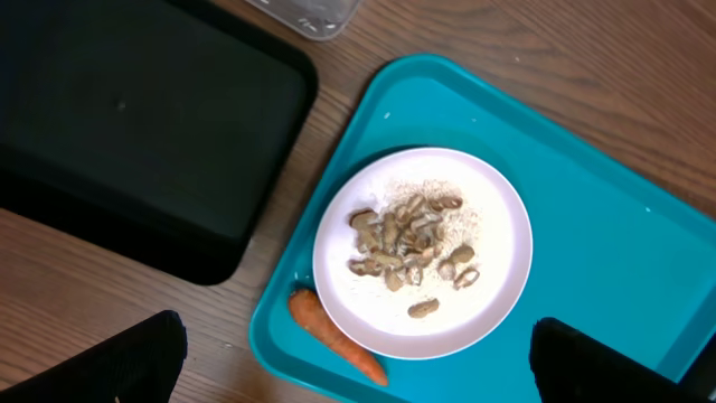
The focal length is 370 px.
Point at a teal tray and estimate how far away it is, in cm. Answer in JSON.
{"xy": [622, 280], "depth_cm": 34.8}
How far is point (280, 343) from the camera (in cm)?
32.8
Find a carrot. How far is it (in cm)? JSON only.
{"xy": [307, 309], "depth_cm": 29.4}
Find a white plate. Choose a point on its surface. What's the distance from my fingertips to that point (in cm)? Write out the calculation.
Where the fingertips would meet: pixel (355, 331), depth ≈ 9.5 cm
White plate: pixel (361, 312), depth ≈ 32.1 cm
Forward = object depth − fingertip depth = 32.1 − 9.5 = 22.6 cm
Right of the fingertips ≈ 0.3 cm
Down from the fingertips ≈ 6.4 cm
Straight-line distance = √(forward² + right² + down²) = √(22.6² + 0.3² + 6.4²) = 23.5 cm
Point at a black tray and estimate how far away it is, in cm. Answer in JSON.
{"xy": [158, 95], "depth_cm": 27.5}
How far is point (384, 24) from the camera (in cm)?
28.3
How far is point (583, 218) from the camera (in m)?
0.33
